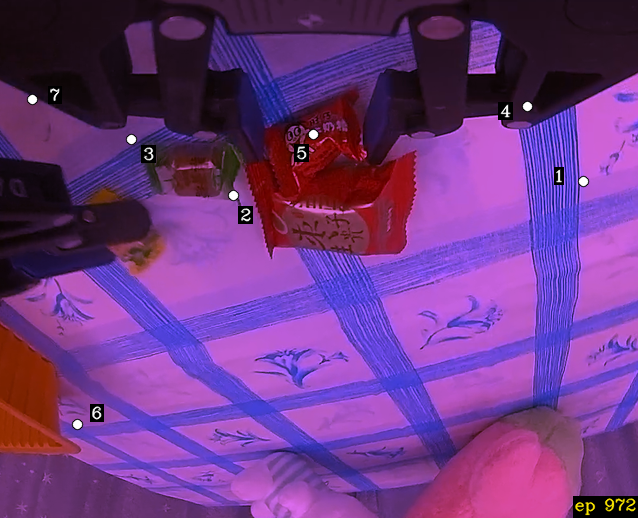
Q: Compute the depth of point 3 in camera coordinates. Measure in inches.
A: 6.7
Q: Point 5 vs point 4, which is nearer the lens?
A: point 4
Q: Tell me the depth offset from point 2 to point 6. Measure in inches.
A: 8.4
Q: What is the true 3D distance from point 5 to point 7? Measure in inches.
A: 4.8
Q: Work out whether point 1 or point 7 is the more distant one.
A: point 1
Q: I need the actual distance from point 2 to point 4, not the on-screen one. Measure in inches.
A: 4.9
